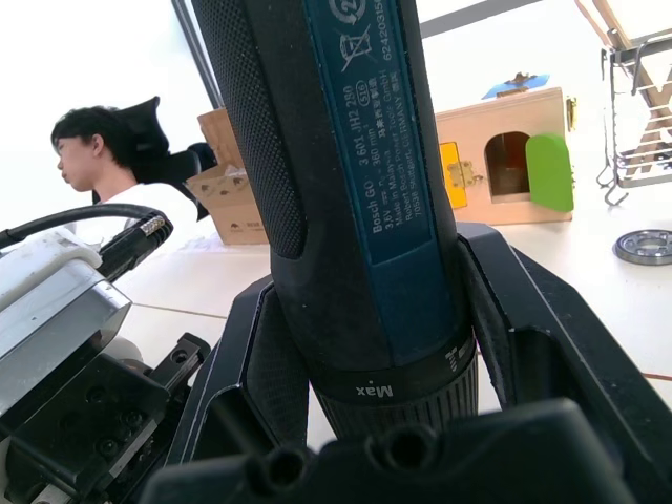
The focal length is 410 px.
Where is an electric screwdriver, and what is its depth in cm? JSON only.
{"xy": [320, 78], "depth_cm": 5.9}
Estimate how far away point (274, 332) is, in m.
0.079
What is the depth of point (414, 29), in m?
0.063
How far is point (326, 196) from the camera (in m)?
0.064
